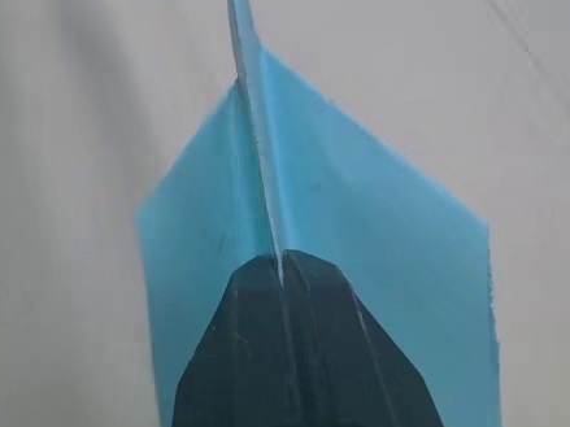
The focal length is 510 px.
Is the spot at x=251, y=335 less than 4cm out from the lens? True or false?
False.

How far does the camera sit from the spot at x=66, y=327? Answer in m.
~0.126m.

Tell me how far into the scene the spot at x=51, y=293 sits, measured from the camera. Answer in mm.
~129mm.

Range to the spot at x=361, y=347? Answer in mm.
~68mm.

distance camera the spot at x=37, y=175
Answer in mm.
~143mm.

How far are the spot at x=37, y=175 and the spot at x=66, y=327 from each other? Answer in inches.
~1.9in.

